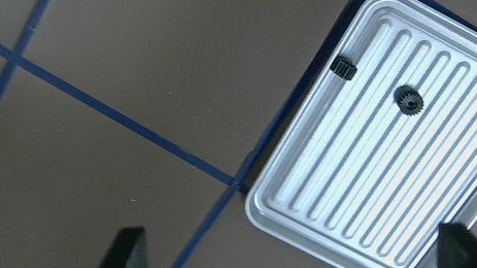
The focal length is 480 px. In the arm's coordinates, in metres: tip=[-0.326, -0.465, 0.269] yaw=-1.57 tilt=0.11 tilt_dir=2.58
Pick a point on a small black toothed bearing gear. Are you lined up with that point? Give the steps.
Small black toothed bearing gear: pixel (408, 99)
Spot straight below the gripper: (285, 65)
Offset right in the image ≈ 0.107 m
Offset up in the image ≈ -0.029 m
Image right, in the arm's axes = (cos(yaw), sin(yaw)) = (cos(-1.57), sin(-1.57)) = (0.001, -1.000)
Image up, in the arm's axes = (-sin(yaw), cos(yaw)) = (1.000, 0.001)
Move = offset right × image right + offset up × image up = 0.107 × (0.001, -1.000) + (-0.029) × (1.000, 0.001) = (-0.029, -0.107) m
New position = tip + move = (-0.326, -0.465) + (-0.029, -0.107) = (-0.355, -0.572) m
Distance to move = √((-0.029)² + (-0.107)²) = 0.111 m
Lined up (within 0.02 m)? 0.111 ≥ 0.02, so no
